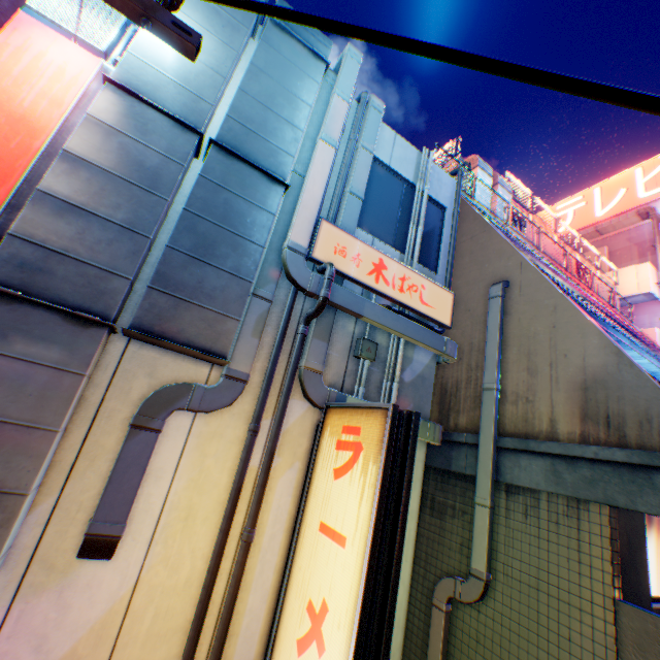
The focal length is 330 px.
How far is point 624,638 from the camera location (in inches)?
160

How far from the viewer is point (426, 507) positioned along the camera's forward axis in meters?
7.09

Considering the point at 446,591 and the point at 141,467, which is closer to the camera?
the point at 141,467

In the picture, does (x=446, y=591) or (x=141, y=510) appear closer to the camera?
(x=141, y=510)

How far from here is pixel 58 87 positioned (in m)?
3.52

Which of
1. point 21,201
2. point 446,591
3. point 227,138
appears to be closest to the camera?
point 21,201

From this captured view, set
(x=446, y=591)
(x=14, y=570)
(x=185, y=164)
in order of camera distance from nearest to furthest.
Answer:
(x=14, y=570) < (x=185, y=164) < (x=446, y=591)

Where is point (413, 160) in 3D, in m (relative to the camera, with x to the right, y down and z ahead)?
(1.68, -3.43, 6.67)

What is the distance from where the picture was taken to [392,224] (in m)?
6.11

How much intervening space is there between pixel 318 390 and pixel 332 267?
165 centimetres

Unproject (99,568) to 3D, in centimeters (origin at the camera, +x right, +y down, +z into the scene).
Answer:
(-220, 228, 315)

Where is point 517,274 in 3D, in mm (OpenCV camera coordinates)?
(4097, -1208, 7223)

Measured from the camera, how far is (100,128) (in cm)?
345

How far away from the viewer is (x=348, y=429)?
372 cm

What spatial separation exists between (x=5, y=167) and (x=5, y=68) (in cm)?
109

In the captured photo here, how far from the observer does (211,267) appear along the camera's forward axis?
12.3 feet

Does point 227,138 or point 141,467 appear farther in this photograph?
point 227,138

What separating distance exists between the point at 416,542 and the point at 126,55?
30.4 ft

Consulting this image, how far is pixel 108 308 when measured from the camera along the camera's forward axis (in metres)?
3.19

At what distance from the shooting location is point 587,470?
193 inches

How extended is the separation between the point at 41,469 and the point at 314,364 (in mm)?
2855

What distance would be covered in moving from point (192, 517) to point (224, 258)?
291 cm

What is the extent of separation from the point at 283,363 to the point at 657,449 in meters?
5.11
